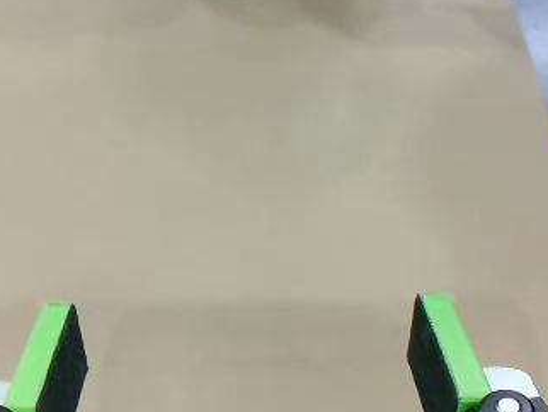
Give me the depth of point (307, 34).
23.1 inches.

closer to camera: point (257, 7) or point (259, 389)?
Point (259, 389).

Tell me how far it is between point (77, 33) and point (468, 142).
15.4 inches.

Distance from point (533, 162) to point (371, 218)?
6.6 inches.

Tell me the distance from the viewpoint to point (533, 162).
21.2 inches.

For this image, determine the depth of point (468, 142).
21.5 inches.

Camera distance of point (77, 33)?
22.7 inches.

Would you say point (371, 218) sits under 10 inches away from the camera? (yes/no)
No.

